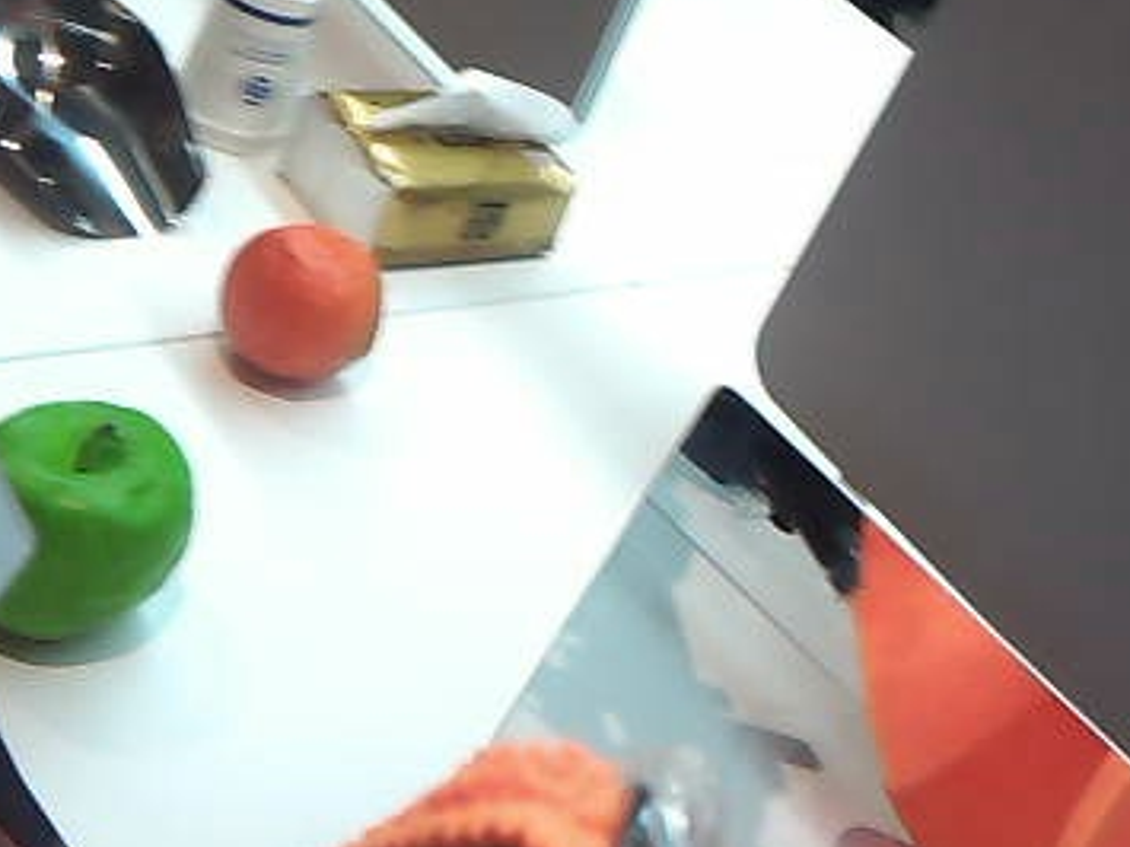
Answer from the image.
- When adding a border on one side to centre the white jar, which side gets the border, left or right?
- Left.
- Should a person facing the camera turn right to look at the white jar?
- Yes.
